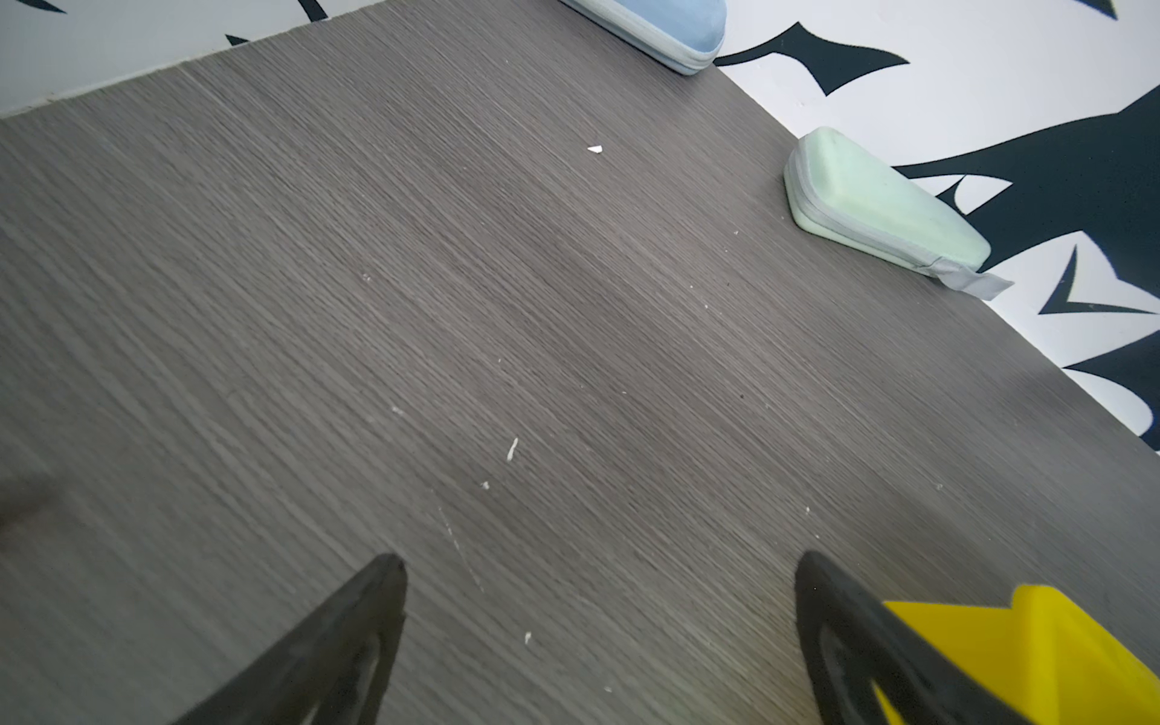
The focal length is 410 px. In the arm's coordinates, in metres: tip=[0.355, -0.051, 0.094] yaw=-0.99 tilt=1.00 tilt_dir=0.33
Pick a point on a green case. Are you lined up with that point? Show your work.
Green case: at (879, 207)
Spot straight below the gripper: (510, 586)
Offset right in the image ≈ 0.257 m
Offset up in the image ≈ 0.238 m
Image right, in the arm's axes = (cos(yaw), sin(yaw)) = (cos(-0.99), sin(-0.99)) = (0.549, -0.836)
Image up, in the arm's axes = (-sin(yaw), cos(yaw)) = (0.836, 0.549)
Move = offset right × image right + offset up × image up = 0.257 × (0.549, -0.836) + 0.238 × (0.836, 0.549) = (0.340, -0.084) m
Goal = tip + move = (0.355, -0.051) + (0.340, -0.084) = (0.695, -0.135) m
Length of the move = √(0.340² + (-0.084)²) = 0.350 m
Lined up (within 0.02 m)? 0.350 ≥ 0.02, so no
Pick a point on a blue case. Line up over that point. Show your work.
Blue case: at (666, 32)
Spot straight below the gripper: (510, 586)
Offset right in the image ≈ 0.094 m
Offset up in the image ≈ 0.381 m
Image right, in the arm's axes = (cos(yaw), sin(yaw)) = (cos(-0.99), sin(-0.99)) = (0.549, -0.836)
Image up, in the arm's axes = (-sin(yaw), cos(yaw)) = (0.836, 0.549)
Move = offset right × image right + offset up × image up = 0.094 × (0.549, -0.836) + 0.381 × (0.836, 0.549) = (0.370, 0.131) m
Goal = tip + move = (0.355, -0.051) + (0.370, 0.131) = (0.725, 0.080) m
Length of the move = √(0.370² + 0.131²) = 0.393 m
Lined up to begin with (within 0.02 m)? 0.393 ≥ 0.02, so no
